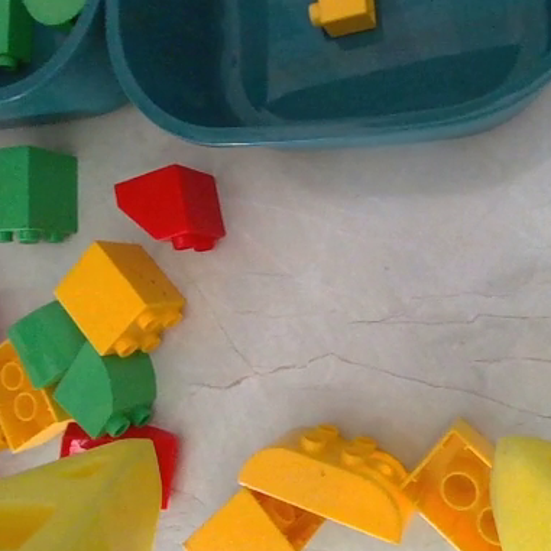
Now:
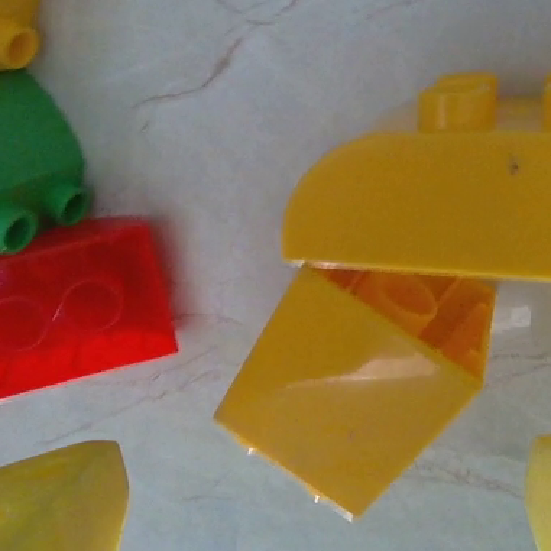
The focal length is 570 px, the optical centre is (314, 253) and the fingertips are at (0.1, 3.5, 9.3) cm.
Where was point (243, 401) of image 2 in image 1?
[199, 540]
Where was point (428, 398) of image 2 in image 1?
out of view
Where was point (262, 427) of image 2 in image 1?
out of view
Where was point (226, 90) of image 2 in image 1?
[235, 393]
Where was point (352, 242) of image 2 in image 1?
[264, 483]
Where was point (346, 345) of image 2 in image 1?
[250, 528]
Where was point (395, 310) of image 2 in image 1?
[275, 515]
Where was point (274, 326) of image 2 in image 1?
[220, 511]
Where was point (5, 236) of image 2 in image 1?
[117, 430]
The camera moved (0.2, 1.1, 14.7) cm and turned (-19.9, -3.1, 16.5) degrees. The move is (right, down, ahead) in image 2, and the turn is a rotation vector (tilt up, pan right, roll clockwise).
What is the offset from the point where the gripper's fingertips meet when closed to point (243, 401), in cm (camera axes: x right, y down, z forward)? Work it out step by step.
Same point in image 1: (199, 540)
Lens distortion: small
With the camera's turn undone = (199, 540) rotated by (19.9, 3.1, -16.5) degrees = (291, 336)
Parallax in y = 336 - 401 = -65 px
Pixels from centre = 336 - 253 = 83 px
Depth = (focal length * move down - pixels from centre * move ahead) / parallax = (570 * 1.1 - 83 * 14.7) / (-65) = (627 - 1220.1) / (-65) = -593.1 / (-65) = 9.1 cm
Right of the camera = (x - centre x) * depth / focal length = (243 - 314) * 9.1 / 570 = -1.1 cm
Down from the camera = (y - centre y) * depth / focal length = (401 - 253) * 9.1 / 570 = 2.4 cm
Offset = (right, down, depth) - fingertips = (-1.1, 2.4, 9.1) - (0.1, 3.5, 9.3) = (-1.2, -1.1, -0.2) cm
Between the fingers? maybe
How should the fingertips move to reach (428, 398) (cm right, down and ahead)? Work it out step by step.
Same point in image 1: out of view, so can't triangulate
Depth by eye: about 8.4 cm
Right of the camera = (x - centre x) * depth / focal length = (428 - 314) * 8.4 / 570 = 1.7 cm
Down from the camera = (y - centre y) * depth / focal length = (398 - 253) * 8.4 / 570 = 2.1 cm
Offset = (right, down, depth) - fingertips = (1.7, 2.1, 8.4) - (0.1, 3.5, 9.3) = (1.6, -1.4, -0.9) cm
Between the fingers? maybe
